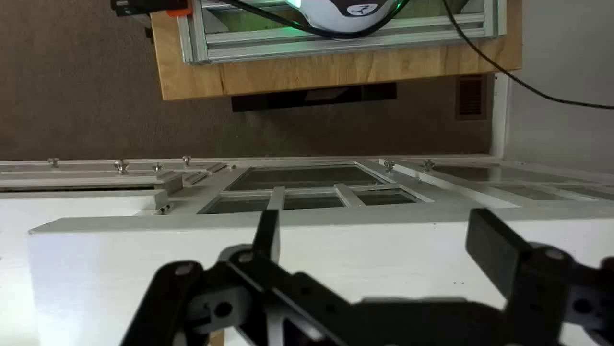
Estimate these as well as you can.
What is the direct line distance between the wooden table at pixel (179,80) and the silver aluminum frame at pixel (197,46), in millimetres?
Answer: approx. 71 millimeters
